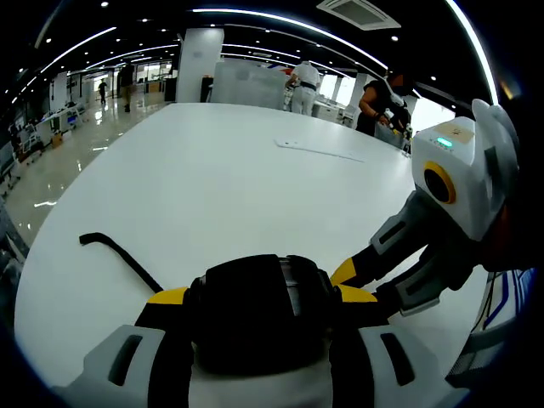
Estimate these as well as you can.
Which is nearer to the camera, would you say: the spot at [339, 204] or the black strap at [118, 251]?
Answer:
the black strap at [118, 251]
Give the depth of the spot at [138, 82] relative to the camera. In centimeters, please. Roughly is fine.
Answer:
about 333 centimeters
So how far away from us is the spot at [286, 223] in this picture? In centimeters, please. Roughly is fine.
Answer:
about 24 centimeters
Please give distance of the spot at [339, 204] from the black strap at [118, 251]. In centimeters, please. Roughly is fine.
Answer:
about 33 centimeters
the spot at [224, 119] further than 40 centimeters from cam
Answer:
yes
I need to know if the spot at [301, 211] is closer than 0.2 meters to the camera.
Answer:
no
